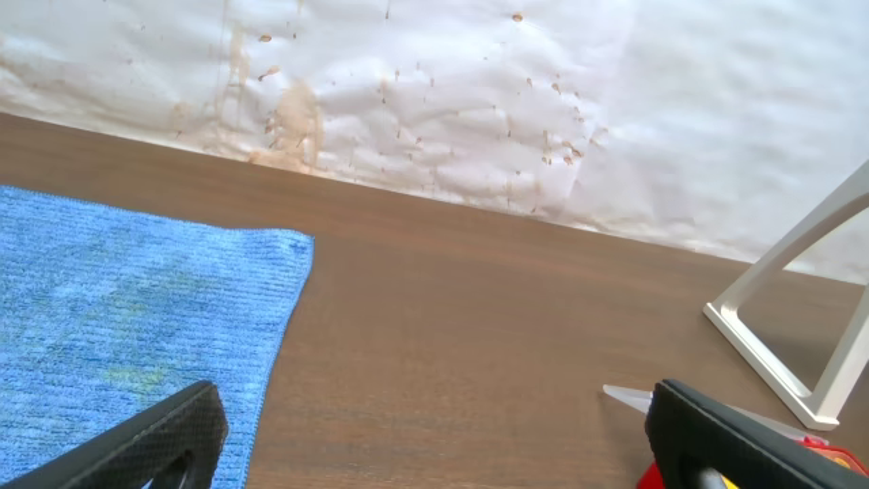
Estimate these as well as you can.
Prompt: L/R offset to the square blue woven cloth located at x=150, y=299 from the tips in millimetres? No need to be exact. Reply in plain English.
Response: Relative to the jaws, the side-to-side position of the square blue woven cloth is 225 mm left.

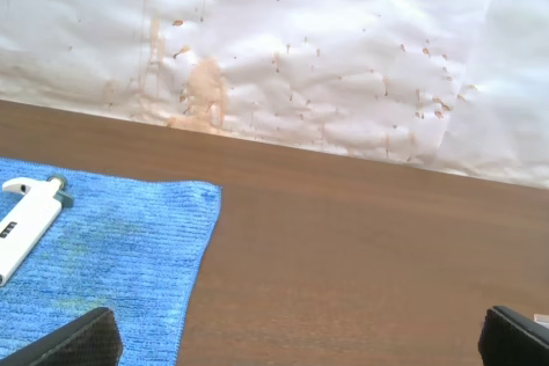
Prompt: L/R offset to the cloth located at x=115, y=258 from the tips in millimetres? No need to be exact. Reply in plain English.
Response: Relative to the jaws, the side-to-side position of the cloth is 172 mm left.

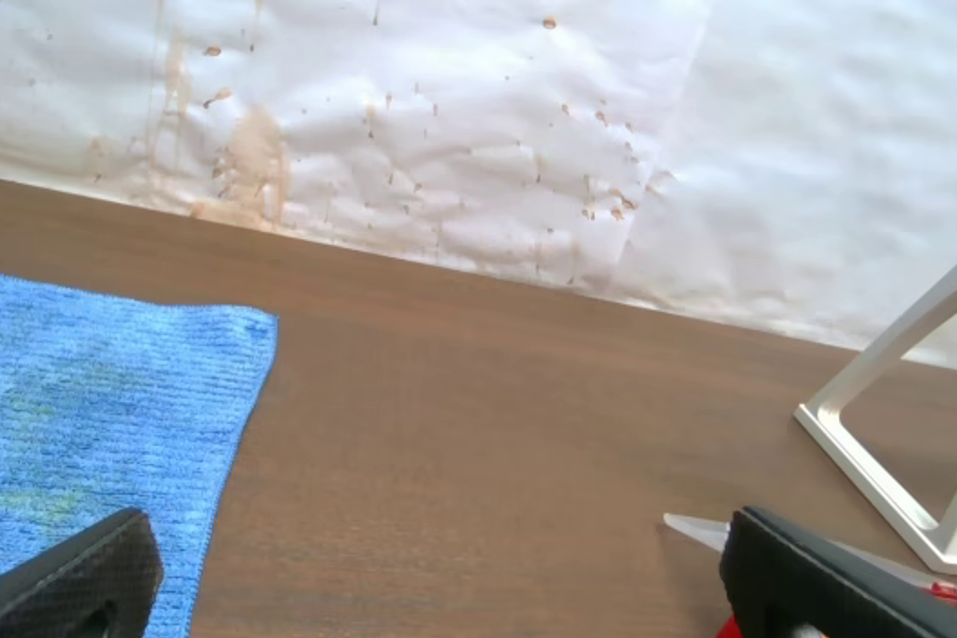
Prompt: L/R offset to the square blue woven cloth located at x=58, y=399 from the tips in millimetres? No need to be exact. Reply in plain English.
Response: Relative to the jaws, the side-to-side position of the square blue woven cloth is 226 mm left.

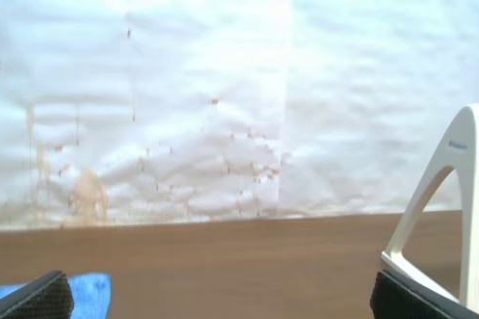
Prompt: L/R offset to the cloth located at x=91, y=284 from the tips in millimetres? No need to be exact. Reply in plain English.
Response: Relative to the jaws, the side-to-side position of the cloth is 192 mm left.

